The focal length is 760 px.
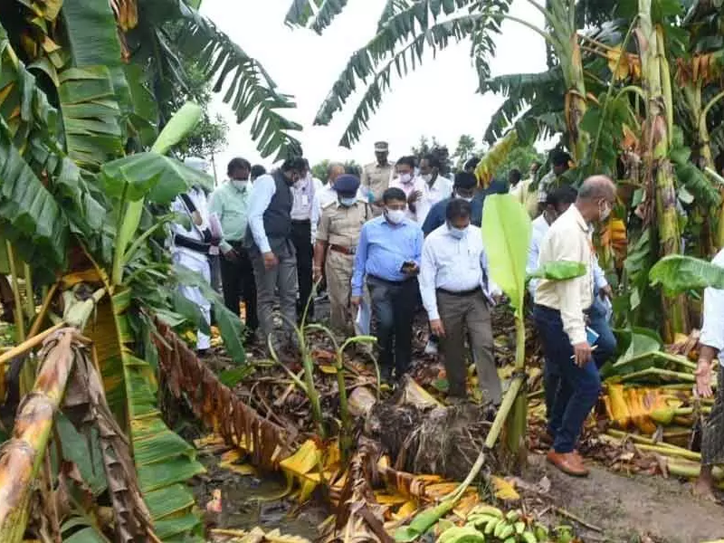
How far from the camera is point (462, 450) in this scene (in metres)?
4.54

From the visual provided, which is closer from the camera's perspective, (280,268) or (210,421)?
(210,421)

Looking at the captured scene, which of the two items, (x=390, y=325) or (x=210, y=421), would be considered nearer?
(x=210, y=421)

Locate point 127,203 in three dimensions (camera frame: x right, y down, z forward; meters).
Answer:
(-1.14, -0.33, 3.72)

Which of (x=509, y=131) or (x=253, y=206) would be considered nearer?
(x=253, y=206)

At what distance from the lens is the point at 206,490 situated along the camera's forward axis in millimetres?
5100

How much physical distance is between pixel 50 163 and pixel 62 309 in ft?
2.51

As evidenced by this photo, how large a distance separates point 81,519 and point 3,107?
69.9 inches

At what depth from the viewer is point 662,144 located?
6403 mm

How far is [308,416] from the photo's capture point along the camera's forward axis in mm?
6180

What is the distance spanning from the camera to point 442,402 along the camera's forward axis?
6436 mm

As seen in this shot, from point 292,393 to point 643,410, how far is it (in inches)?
111

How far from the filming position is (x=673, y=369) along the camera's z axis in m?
5.88

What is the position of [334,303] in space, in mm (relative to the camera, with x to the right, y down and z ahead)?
(-305, 357, 8443)

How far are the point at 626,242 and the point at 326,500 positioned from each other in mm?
4152

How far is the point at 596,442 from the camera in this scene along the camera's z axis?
532 cm

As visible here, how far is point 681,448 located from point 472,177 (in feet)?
12.6

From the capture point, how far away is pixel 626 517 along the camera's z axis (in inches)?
168

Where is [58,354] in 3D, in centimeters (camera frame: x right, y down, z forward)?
(-100, 27, 253)

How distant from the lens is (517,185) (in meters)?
10.8

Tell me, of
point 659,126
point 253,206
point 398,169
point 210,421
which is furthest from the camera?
point 398,169

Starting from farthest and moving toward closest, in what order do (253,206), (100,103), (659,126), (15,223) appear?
(253,206)
(659,126)
(100,103)
(15,223)

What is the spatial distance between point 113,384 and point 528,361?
458 cm
